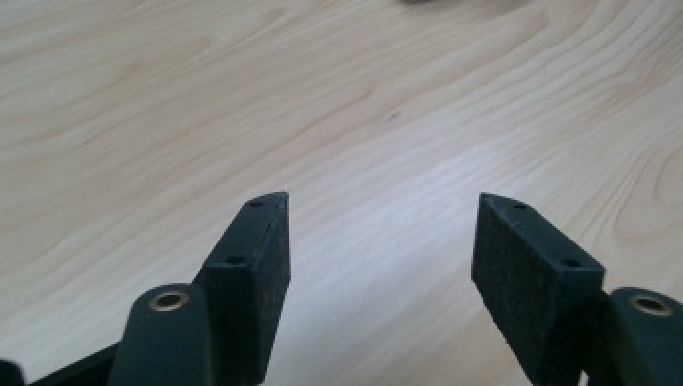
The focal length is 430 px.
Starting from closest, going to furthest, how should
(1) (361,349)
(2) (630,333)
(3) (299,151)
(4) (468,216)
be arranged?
(2) (630,333), (1) (361,349), (4) (468,216), (3) (299,151)

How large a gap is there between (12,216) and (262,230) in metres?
0.157

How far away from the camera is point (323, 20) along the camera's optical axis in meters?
0.267

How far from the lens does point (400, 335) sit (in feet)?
0.500

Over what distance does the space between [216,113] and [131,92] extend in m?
0.051

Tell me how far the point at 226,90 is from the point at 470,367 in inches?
6.94

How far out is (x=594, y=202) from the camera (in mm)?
186

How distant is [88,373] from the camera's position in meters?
0.064

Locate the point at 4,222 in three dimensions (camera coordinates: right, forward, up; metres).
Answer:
(-0.142, 0.180, -0.013)

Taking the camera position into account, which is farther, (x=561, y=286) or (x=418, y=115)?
(x=418, y=115)

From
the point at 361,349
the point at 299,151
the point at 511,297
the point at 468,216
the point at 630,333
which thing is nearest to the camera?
the point at 630,333

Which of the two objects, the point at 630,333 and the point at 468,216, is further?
the point at 468,216

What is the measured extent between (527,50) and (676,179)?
10.5cm

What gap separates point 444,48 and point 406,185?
0.104 metres

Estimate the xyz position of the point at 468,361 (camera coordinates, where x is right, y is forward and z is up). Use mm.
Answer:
(44, 147, -58)

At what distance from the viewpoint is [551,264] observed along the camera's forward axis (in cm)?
7.3

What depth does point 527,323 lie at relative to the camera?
0.262ft

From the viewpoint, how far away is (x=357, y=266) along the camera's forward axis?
16.8 centimetres

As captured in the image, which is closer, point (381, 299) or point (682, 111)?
point (381, 299)

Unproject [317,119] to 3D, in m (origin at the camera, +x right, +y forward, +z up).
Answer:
(-0.012, 0.216, 0.037)

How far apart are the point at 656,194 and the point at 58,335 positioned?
0.247 m

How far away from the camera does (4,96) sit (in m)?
0.226

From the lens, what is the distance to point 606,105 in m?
0.222
